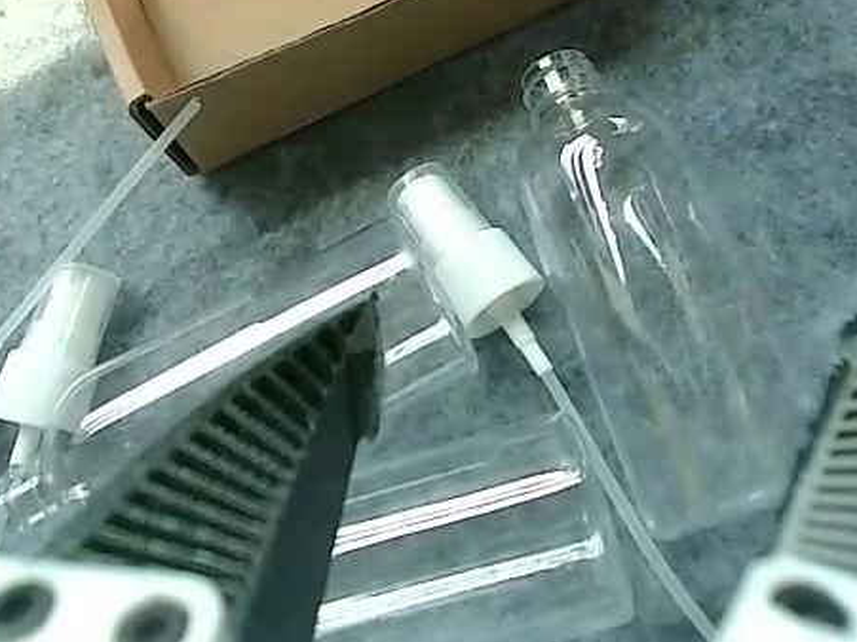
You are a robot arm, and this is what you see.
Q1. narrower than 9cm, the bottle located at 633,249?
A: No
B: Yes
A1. B

